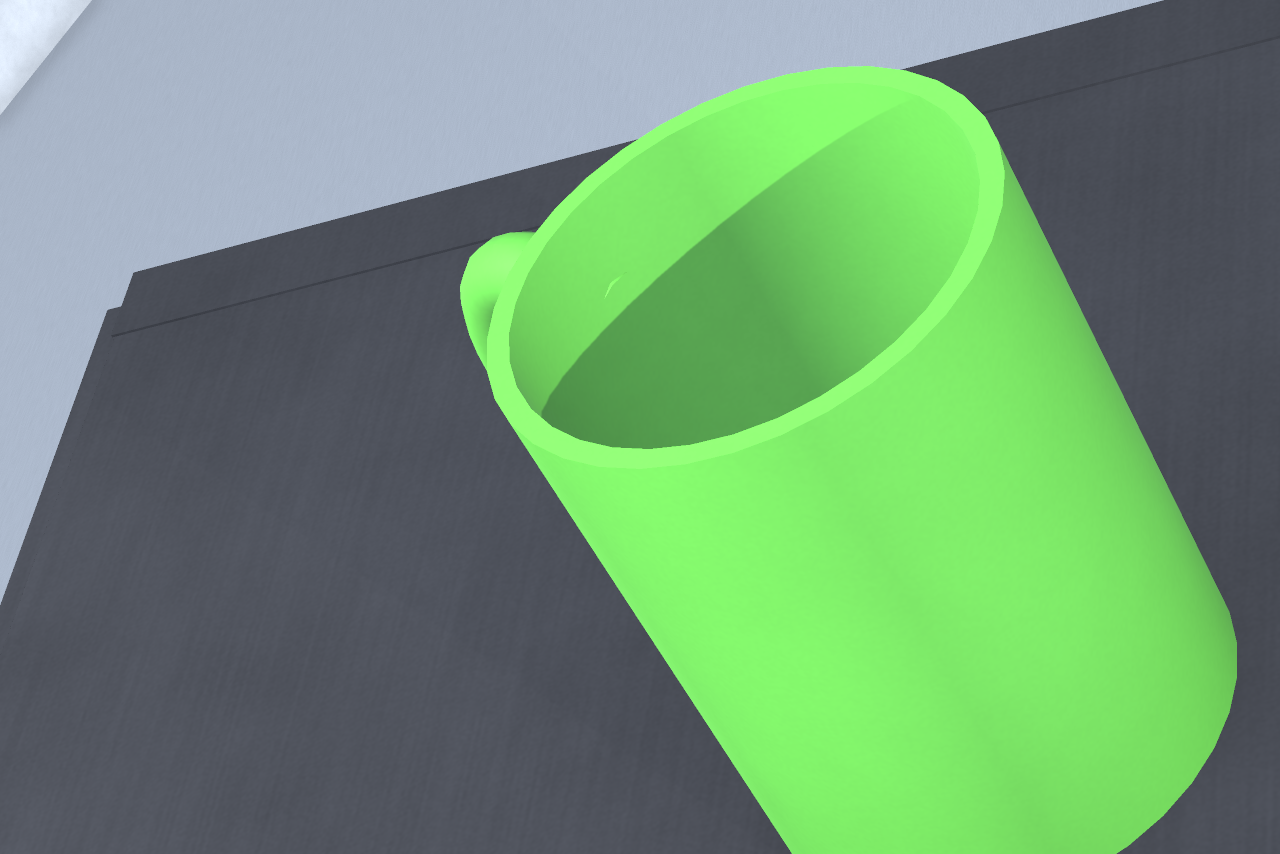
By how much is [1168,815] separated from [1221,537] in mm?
46

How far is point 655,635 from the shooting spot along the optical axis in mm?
419

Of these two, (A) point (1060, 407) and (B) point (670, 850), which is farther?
(B) point (670, 850)

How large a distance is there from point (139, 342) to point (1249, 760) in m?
0.248

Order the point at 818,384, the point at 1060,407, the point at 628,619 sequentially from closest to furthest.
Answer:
the point at 1060,407, the point at 818,384, the point at 628,619

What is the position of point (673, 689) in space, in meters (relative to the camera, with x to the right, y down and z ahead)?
(0.005, 0.037, 0.484)

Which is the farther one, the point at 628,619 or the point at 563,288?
the point at 628,619

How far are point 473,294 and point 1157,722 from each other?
10.5 centimetres

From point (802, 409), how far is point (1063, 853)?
0.261ft

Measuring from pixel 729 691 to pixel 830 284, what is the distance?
0.061 meters

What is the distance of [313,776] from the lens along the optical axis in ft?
1.657

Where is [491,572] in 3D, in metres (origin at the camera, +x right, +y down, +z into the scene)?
(-0.022, 0.022, 0.520)

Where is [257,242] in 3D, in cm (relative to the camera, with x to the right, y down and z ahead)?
(-6.8, -3.3, 61.2)

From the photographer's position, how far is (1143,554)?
0.417 metres

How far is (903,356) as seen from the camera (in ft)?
1.240

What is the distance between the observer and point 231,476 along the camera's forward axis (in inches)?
22.30

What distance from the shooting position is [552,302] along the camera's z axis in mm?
424

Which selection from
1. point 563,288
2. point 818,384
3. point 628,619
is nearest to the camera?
point 563,288

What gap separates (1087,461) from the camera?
0.405m

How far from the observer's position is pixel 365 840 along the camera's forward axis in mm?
490

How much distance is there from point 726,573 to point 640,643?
0.333ft

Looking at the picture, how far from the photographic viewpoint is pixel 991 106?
54.6cm
